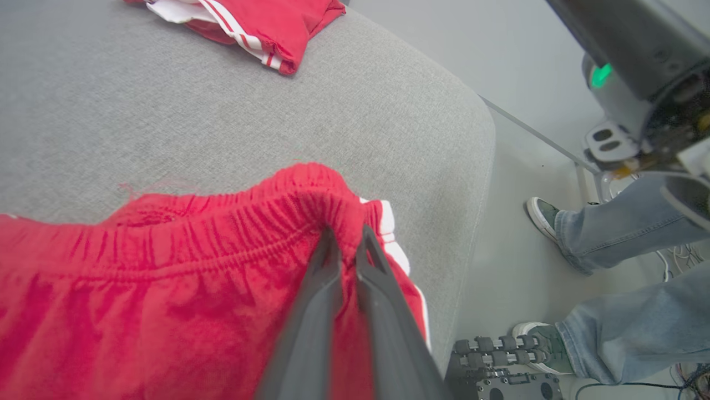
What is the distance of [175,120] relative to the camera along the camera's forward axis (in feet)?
0.622

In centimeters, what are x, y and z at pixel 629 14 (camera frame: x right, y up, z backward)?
(9.2, 6.6, -8.5)

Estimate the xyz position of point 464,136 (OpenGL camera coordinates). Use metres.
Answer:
(0.134, 0.092, -0.331)

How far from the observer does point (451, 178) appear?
0.284m

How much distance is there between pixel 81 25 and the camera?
20.7 centimetres

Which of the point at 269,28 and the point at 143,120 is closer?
the point at 143,120

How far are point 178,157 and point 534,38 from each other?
99.4cm

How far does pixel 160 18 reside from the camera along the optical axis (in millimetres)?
242

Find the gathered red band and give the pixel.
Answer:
[167,278]

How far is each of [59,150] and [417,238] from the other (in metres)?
0.247

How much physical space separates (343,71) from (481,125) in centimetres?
19.3

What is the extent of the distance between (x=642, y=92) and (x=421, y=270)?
161 mm

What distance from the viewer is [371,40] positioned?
366mm

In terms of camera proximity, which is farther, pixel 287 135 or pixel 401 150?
pixel 401 150

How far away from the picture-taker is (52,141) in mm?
152

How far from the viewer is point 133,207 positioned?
14.4 cm

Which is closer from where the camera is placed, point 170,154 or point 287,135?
point 170,154

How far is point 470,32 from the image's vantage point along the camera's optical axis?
0.815 metres
